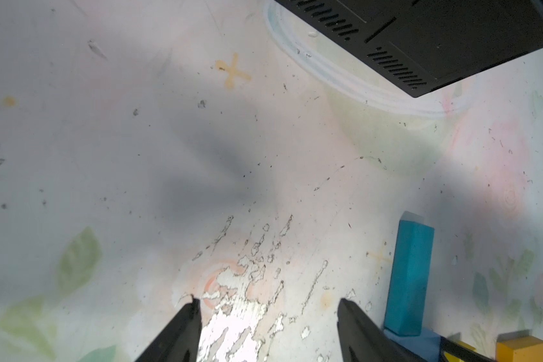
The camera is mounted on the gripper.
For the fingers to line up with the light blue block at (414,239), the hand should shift 12.4cm right.
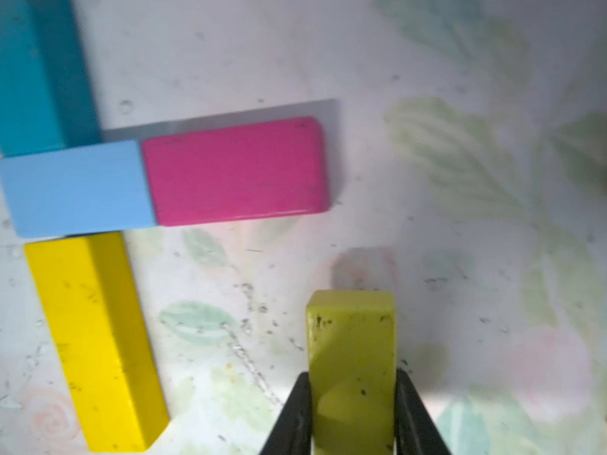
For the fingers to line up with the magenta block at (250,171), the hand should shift 3.5cm left.
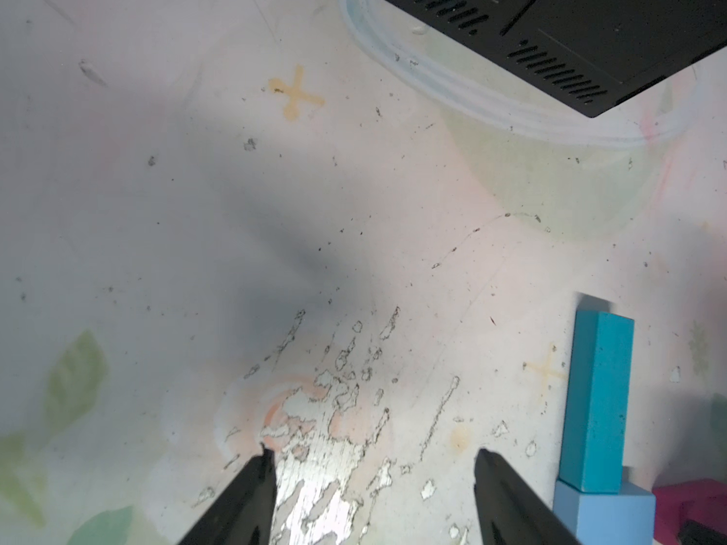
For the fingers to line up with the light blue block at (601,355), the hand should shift 12.0cm right.
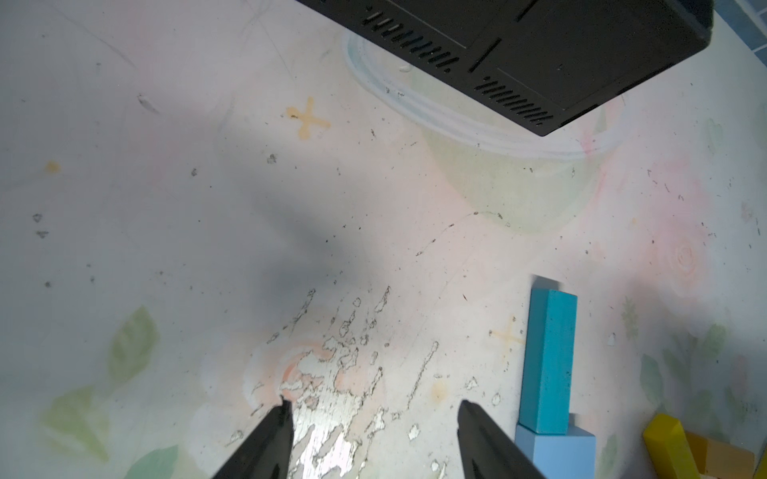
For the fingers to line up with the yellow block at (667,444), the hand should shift 23.9cm right.
